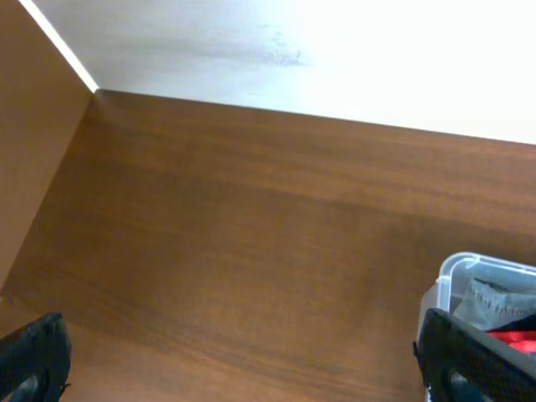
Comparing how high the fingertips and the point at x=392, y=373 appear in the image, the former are higher.
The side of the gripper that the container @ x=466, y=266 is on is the right.
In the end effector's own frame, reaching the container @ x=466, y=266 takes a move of 231 mm right, 158 mm down and 244 mm forward.
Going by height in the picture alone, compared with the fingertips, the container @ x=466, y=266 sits higher.
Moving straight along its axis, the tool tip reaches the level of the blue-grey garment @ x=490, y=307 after 227 mm.
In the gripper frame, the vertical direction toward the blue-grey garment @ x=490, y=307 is down.
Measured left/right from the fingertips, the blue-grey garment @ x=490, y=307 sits 260 mm right.
